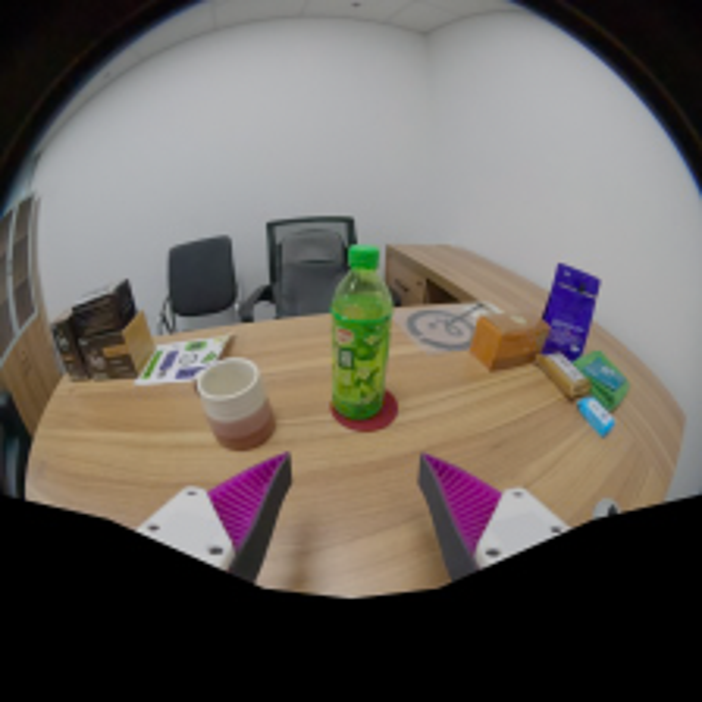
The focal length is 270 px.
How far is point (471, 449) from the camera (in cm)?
28.9
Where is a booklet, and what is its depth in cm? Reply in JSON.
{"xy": [180, 361], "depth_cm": 43.0}
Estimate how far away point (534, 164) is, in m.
0.72
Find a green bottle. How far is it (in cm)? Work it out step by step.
Pixel: (361, 305)
Edges: (333, 332), (387, 332)
Span in pixels = 387 − 333 = 54 px
Real span ≈ 5.4 cm
Distance = focal length × real span / span in pixels = 270 × 5.4 / 54 = 27.0 cm
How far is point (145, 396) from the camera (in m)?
0.35
